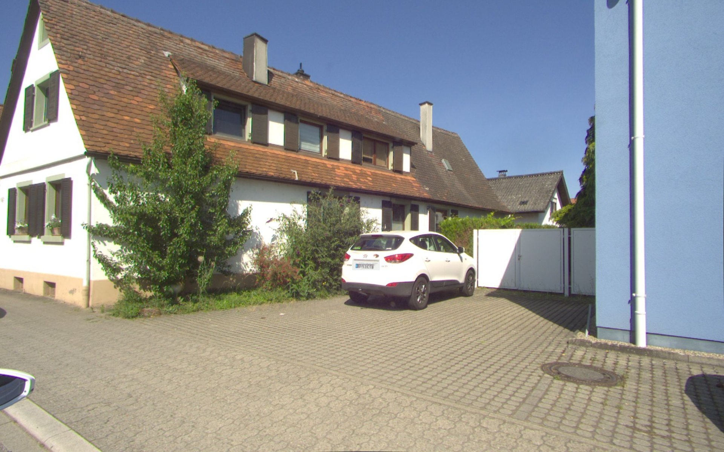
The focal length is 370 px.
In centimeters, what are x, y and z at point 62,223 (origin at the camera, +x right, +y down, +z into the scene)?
(-717, -22, 885)

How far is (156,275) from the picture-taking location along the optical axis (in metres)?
7.67

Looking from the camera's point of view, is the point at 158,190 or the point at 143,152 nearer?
the point at 158,190

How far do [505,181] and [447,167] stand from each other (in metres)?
11.0

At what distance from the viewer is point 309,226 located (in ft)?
35.3

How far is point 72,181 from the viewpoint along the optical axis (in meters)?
8.39

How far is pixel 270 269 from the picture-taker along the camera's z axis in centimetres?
909

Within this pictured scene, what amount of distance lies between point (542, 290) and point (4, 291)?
1476 centimetres

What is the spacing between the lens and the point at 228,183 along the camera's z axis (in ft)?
25.6

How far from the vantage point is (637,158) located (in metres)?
5.04

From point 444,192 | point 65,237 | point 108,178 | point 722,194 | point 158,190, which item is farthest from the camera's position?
point 444,192

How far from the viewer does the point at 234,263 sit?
32.0 feet

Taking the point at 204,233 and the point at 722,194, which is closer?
the point at 722,194

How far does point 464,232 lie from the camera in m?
12.2

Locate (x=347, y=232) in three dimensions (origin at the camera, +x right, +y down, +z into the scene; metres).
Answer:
(-0.41, 0.00, 10.37)

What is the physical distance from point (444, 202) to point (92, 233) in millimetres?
11988

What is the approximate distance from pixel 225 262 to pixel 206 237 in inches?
29.1

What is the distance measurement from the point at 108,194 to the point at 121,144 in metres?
1.09

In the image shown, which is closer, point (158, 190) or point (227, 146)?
point (158, 190)

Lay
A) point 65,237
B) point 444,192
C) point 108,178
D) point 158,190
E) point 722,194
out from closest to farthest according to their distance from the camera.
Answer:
1. point 722,194
2. point 158,190
3. point 108,178
4. point 65,237
5. point 444,192

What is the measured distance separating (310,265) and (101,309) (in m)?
4.55

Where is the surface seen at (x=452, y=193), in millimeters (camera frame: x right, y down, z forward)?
(4102, -1741, 16929)

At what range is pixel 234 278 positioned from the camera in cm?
968
